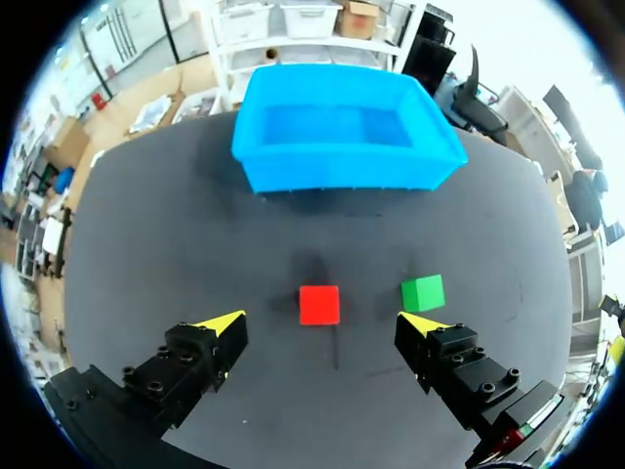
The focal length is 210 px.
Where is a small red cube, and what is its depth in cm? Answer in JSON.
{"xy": [317, 300], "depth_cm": 15.4}
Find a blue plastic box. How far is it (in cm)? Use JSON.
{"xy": [319, 126], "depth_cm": 24.5}
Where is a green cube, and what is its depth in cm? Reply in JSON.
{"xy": [422, 293], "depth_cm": 16.3}
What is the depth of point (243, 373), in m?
0.15
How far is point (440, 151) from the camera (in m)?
0.20
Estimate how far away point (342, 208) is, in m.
0.21
